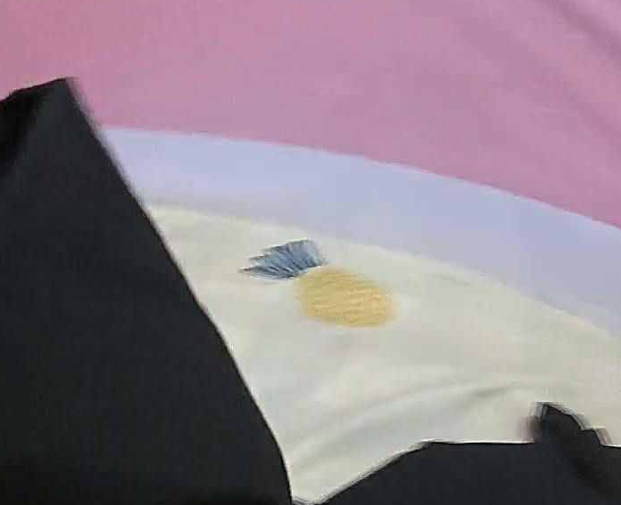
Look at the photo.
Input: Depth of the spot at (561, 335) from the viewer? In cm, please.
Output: Maybe 68.8 cm.
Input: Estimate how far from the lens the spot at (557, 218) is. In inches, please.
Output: Somewhere near 28.0 in.
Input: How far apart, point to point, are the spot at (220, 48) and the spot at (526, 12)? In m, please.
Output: My estimate is 0.410 m.
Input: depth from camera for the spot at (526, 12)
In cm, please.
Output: It's roughly 63.5 cm from the lens.
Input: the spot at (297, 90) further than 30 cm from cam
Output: Yep
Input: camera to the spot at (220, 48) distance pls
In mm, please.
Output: It's about 713 mm away.
